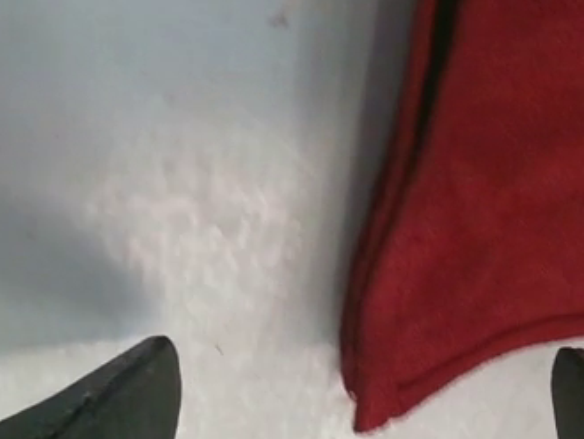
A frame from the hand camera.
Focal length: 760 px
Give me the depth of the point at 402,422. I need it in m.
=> About 0.214 m from the camera.
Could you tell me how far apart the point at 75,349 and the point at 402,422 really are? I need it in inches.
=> Around 4.0 in, point to point.
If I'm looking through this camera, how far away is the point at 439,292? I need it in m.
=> 0.184 m.
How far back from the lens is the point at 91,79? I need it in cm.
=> The camera is 12.9 cm from the point at 91,79.
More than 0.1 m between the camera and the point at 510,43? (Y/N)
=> Y
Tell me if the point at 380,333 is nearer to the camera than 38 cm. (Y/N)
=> Y
